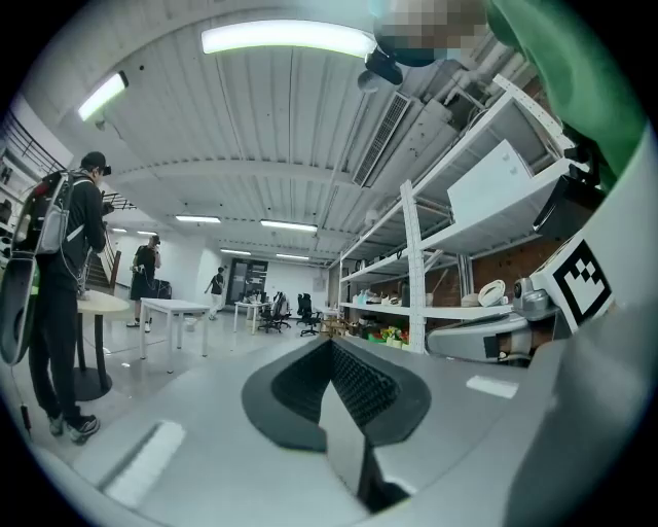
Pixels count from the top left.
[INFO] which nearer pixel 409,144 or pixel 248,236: pixel 409,144
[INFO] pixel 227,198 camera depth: 274 cm
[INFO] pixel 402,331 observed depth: 131 cm
